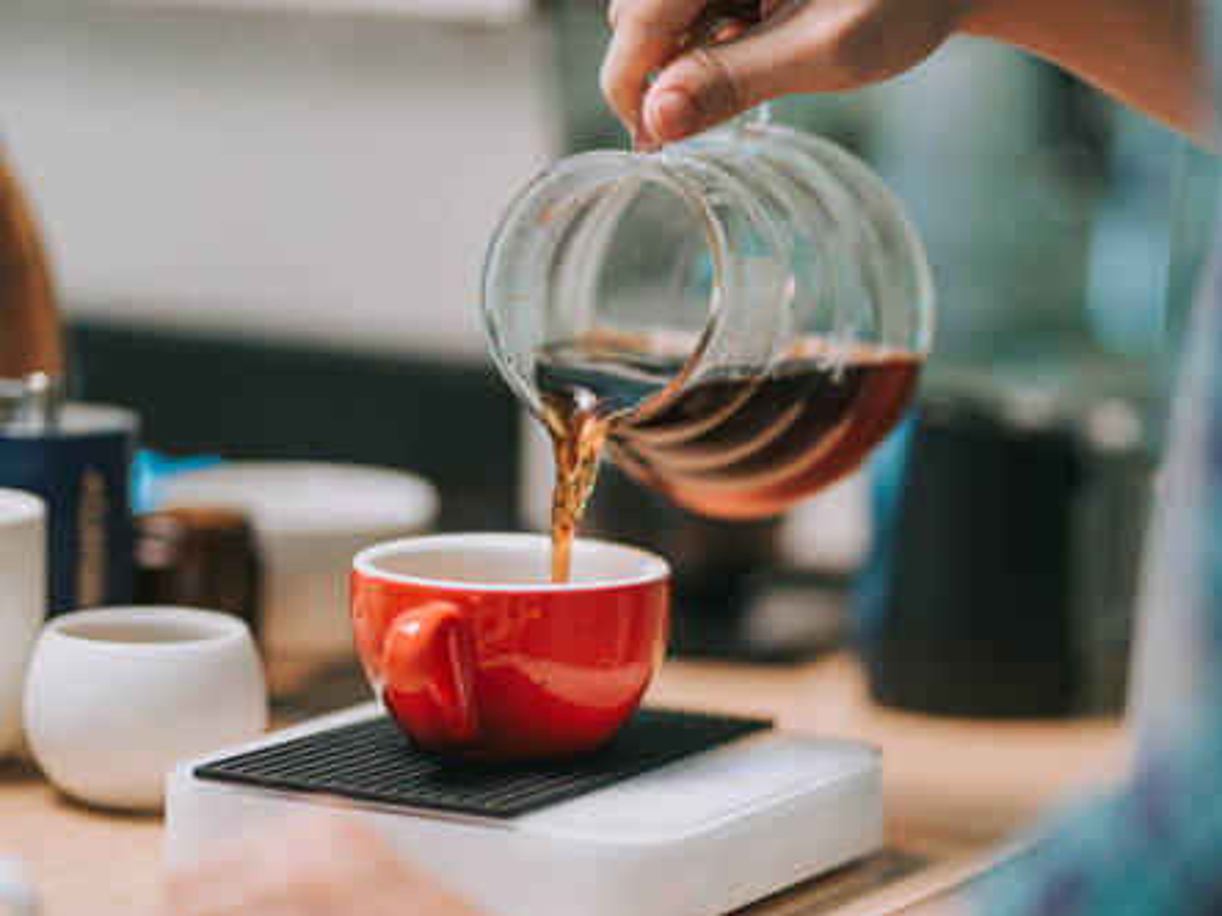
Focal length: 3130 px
(1) How far does the glass coffee carafe at x=715, y=310 sit from the black silicone mat on scale at x=470, y=782, in mm?
Solution: 150 mm
(2) How far does the red ceramic cup at x=508, y=641 sit from the white digital kitchen scale at x=553, y=834, in mm?
Solution: 67 mm
(3) Give me the longest visible dimension of the black silicone mat on scale at x=470, y=782. (in mm)
Solution: 163 mm
(4) Tell me how wide the glass coffee carafe is. (in mm)
Solution: 119 mm
